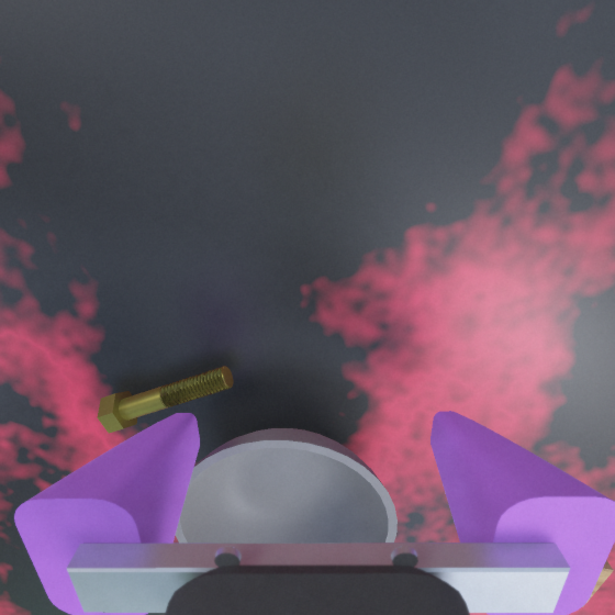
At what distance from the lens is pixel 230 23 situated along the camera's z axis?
9.7 centimetres

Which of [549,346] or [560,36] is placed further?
[549,346]

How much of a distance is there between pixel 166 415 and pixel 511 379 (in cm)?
12.6

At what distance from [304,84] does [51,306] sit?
10.7cm

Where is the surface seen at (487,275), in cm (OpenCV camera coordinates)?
(5.6, -1.0, 12.1)

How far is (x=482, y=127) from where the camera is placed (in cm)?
10.5

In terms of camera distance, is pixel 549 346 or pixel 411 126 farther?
pixel 549 346

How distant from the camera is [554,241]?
11.6 centimetres

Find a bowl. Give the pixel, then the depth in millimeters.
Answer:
(286, 493), 156 millimeters

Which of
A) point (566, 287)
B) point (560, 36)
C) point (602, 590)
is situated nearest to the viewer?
point (560, 36)

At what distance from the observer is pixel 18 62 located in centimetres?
10.2

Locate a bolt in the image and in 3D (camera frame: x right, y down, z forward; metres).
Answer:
[168, 395], at (-0.047, 0.030, 0.132)

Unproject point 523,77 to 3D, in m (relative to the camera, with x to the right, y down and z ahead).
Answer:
(0.055, -0.059, 0.100)

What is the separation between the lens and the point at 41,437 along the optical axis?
154mm

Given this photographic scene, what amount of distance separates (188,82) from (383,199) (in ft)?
0.201

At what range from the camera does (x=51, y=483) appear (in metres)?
0.164

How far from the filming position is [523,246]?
11.7 cm

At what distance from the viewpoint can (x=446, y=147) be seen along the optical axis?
4.21 inches

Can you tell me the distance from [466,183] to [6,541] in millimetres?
243
